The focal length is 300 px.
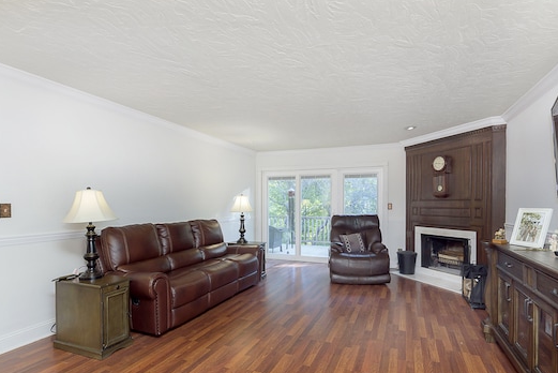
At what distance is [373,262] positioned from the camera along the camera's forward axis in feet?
14.6

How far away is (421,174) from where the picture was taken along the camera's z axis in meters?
5.05

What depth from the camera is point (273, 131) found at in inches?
185

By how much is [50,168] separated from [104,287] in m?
1.32

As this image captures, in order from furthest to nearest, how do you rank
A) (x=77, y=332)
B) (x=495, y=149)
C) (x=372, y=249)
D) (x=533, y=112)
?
(x=372, y=249)
(x=495, y=149)
(x=533, y=112)
(x=77, y=332)

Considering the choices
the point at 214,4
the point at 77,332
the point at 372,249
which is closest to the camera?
the point at 214,4

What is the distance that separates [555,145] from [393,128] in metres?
2.38

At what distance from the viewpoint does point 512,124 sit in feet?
11.9

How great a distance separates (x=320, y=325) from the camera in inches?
119

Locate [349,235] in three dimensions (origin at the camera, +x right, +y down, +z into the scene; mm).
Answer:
(1228, 847, 5140)

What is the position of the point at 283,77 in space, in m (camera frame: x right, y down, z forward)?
(0.04, -0.96, 2.69)

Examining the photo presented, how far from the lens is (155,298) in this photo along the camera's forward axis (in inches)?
108

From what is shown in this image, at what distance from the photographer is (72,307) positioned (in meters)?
2.55

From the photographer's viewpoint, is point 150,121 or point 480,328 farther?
point 150,121

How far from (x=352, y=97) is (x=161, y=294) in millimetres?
2704

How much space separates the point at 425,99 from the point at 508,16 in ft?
4.76

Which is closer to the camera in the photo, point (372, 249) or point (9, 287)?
point (9, 287)

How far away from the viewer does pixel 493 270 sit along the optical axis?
258cm

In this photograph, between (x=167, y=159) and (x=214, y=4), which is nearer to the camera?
(x=214, y=4)

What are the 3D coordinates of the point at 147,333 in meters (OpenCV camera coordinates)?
(-1.24, 1.40, 2.83)

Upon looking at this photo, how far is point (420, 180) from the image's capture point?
5.07 meters

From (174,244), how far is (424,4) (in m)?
3.45

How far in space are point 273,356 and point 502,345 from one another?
1853 mm
